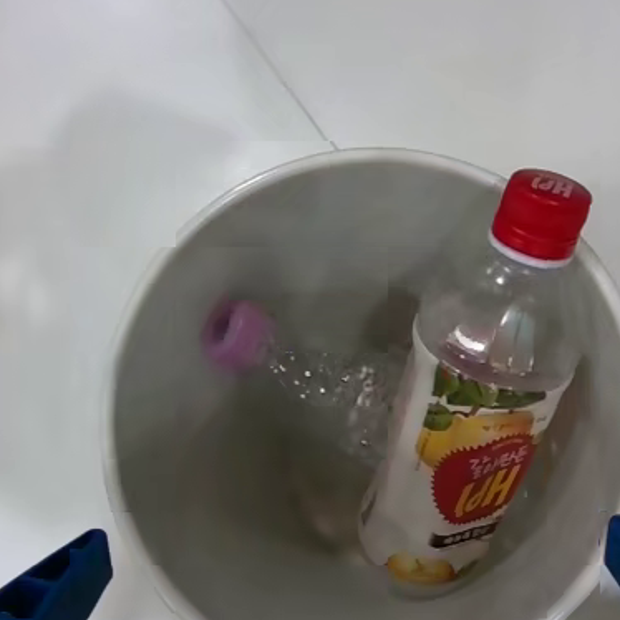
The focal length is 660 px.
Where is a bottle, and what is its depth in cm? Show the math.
Pixel: (493, 355)
Opposite edges: (412, 356), (556, 404)
Apparent size = sqrt((556 - 412)^2 + (404 - 356)^2) = 152 px
Real size: about 6.1 cm
Distance from the camera = focal length * real size / apparent size = 660 * 6.1 / 152 = 26.5 cm
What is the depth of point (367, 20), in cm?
56.7
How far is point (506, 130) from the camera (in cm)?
52.2
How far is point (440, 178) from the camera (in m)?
0.273
